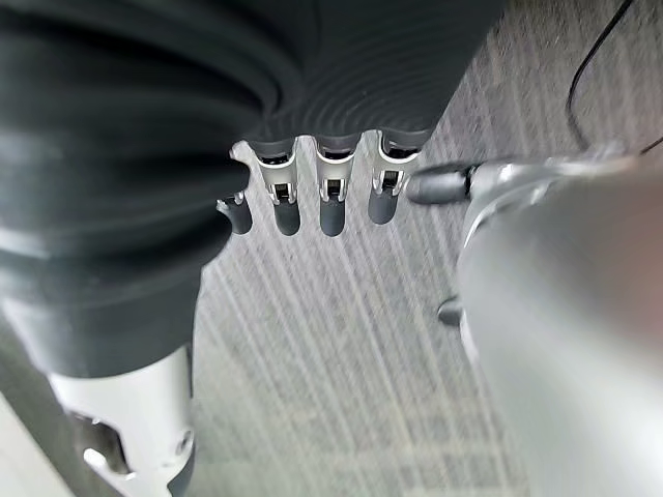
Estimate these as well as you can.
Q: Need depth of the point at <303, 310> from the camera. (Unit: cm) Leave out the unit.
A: 75.9
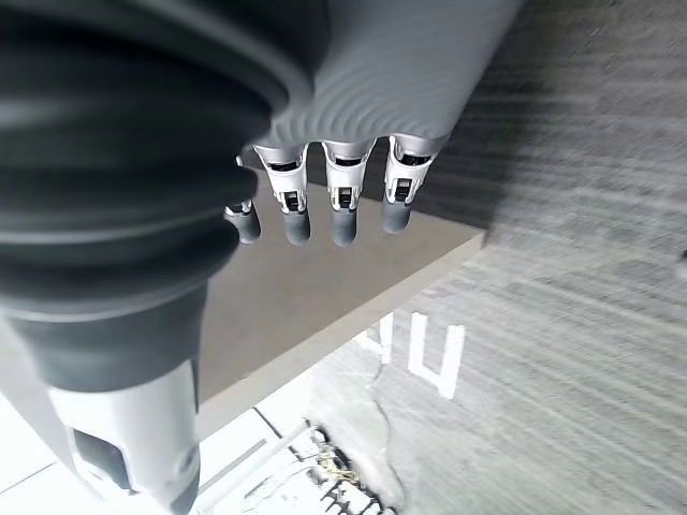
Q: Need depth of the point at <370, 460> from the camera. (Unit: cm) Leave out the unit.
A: 160.5
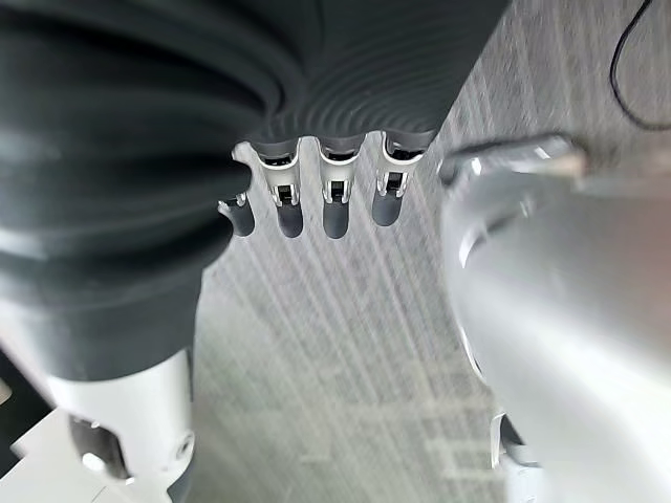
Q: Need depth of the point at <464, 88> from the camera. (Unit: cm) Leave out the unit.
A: 51.5
